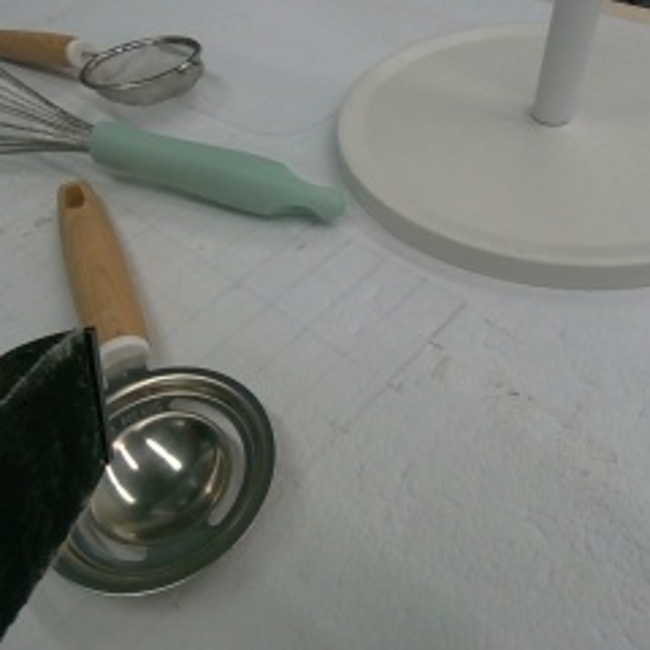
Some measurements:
Which side of the frame, right or left, would you cut away to lose the pale green handle @ x=228, y=177 while keeping the wooden handle @ x=109, y=307?
Answer: right
Horizontally speaking, is the wooden handle @ x=109, y=307 between the pale green handle @ x=228, y=177 and the left edge of the image?
Answer: yes
If the photo were read like a map with north at the top, which of the pale green handle @ x=228, y=177 or the wooden handle @ x=109, y=307 would be further north?
Answer: the pale green handle
